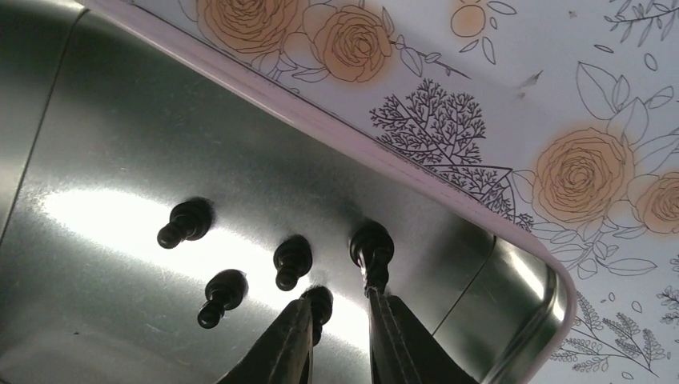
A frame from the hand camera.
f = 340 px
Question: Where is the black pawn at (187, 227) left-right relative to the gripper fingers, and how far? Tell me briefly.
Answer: About 60 millimeters left.

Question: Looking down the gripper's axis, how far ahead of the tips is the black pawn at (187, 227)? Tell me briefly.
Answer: 36 millimeters forward.

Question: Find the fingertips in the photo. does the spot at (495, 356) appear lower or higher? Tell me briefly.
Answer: In the photo, the spot at (495, 356) appears lower than the fingertips.

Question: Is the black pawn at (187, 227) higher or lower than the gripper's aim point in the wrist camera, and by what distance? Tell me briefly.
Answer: Just 6 millimeters up.

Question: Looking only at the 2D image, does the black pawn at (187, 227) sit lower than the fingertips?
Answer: No.

